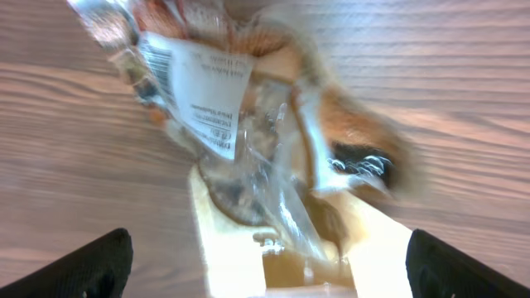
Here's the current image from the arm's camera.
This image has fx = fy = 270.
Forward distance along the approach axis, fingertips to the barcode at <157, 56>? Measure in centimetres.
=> 9.8
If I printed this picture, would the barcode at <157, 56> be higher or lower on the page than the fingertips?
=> higher
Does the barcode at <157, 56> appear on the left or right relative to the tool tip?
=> left
